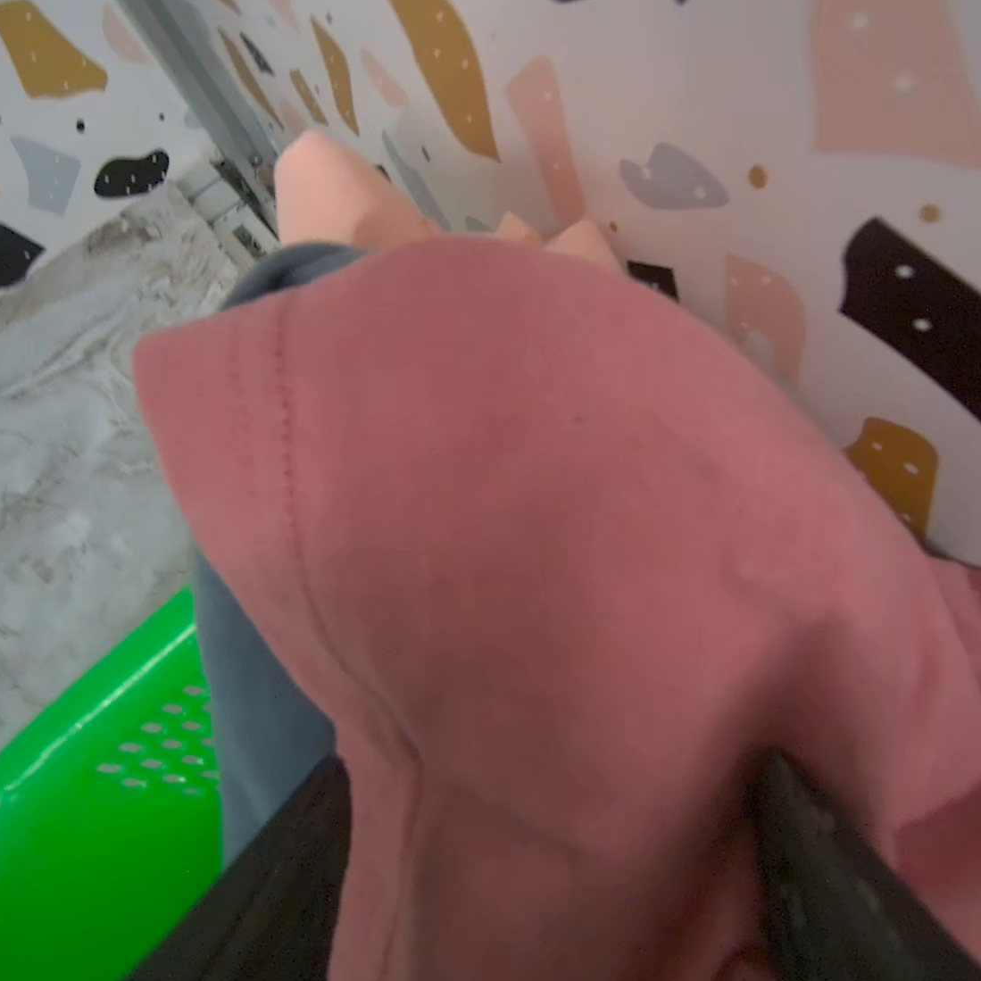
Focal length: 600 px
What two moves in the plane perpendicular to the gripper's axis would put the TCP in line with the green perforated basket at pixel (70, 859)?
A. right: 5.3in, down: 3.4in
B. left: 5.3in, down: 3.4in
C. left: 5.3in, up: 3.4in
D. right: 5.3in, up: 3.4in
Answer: B.
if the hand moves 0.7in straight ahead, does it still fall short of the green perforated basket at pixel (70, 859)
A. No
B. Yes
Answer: B.
